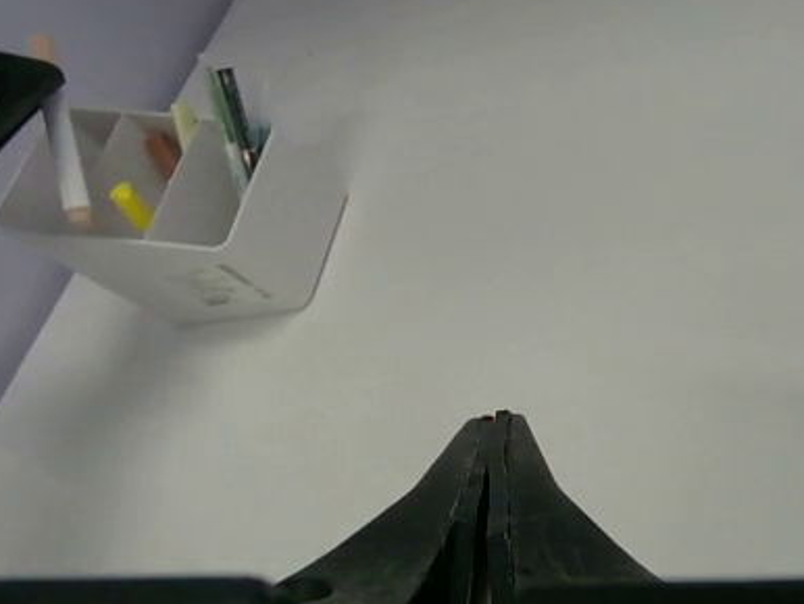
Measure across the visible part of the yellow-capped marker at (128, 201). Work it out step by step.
Actual size: about 3.1 cm
Endpoints: (115, 186), (149, 226)
Apparent size = sqrt((149 - 115)^2 + (226 - 186)^2) = 52 px
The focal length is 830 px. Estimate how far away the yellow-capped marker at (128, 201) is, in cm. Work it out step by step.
Depth = focal length * actual size / apparent size = 830 * 3.1 / 52 = 49.5 cm
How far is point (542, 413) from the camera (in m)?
0.378
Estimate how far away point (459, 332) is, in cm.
43.0
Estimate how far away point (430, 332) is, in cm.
44.2
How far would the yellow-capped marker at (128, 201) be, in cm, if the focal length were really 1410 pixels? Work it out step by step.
Depth = focal length * actual size / apparent size = 1410 * 3.1 / 52 = 84.1 cm
